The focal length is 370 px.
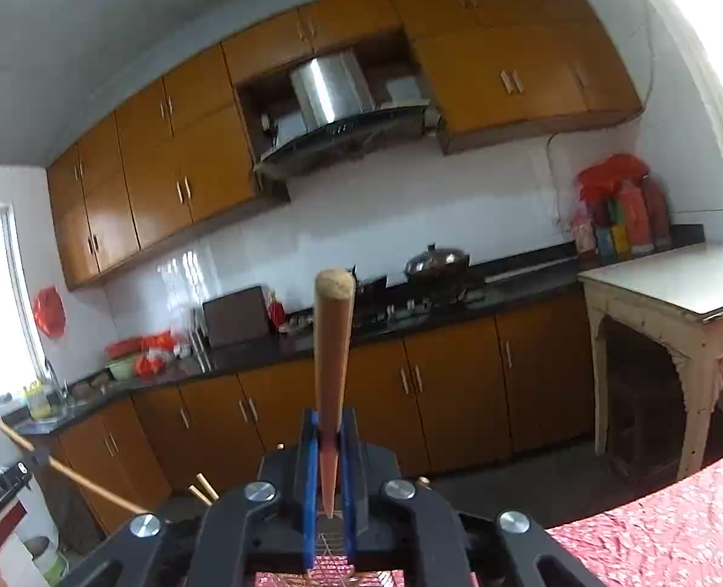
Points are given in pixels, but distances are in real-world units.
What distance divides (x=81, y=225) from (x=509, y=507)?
2823 millimetres

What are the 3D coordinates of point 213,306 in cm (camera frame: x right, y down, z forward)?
(-90.3, 7.1, 214.5)

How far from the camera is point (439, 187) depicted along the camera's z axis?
191.2cm

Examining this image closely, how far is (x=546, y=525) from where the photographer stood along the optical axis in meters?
1.02

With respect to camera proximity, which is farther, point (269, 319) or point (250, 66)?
point (269, 319)

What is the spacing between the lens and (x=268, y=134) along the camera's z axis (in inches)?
75.90

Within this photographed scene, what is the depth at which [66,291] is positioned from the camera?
197.4 cm

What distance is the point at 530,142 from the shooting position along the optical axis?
179.4cm

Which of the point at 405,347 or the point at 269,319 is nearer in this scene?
the point at 405,347

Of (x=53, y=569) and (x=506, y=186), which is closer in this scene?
(x=53, y=569)

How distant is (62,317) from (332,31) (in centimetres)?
232.3

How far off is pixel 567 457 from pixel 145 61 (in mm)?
3168

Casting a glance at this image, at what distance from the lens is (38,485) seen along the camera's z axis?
1.27 meters

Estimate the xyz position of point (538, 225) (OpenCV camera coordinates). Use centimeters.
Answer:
(96.9, -38.6, 184.6)

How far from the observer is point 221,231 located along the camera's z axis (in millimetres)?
2145

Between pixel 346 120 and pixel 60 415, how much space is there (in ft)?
6.75

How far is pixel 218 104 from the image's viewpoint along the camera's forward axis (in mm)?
1645
